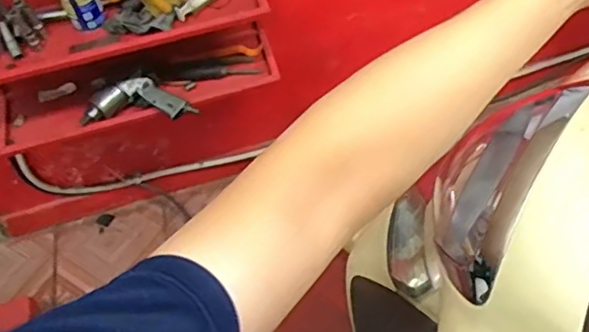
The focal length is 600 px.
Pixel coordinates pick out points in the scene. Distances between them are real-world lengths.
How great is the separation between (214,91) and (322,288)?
596 millimetres

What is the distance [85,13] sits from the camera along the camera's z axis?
1.203 metres

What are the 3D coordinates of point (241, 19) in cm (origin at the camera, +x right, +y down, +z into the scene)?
(-10.5, -29.4, 119.9)

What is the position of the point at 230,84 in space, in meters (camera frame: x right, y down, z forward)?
(-0.146, -0.191, 1.403)

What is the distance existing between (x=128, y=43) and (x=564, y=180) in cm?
95.1

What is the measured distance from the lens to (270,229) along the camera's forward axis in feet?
1.160

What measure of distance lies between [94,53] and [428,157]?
98.9 centimetres

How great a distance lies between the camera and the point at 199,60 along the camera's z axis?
1380mm

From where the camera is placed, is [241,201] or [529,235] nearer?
[241,201]

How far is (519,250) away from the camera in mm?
490

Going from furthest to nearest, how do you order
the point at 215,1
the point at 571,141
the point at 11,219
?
1. the point at 11,219
2. the point at 215,1
3. the point at 571,141

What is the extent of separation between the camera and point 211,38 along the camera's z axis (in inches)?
51.45

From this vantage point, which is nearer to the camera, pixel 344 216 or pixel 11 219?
pixel 344 216

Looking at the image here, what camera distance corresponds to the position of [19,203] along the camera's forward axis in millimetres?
1935

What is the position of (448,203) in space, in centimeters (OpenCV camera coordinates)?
(14.0, 3.4, 53.8)

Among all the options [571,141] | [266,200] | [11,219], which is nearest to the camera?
[266,200]

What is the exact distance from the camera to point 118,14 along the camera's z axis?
4.001 feet

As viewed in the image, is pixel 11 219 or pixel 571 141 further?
pixel 11 219

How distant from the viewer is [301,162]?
37.8 cm

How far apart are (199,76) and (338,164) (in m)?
1.052

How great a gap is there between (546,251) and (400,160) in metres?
0.189

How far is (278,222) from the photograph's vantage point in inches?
14.01
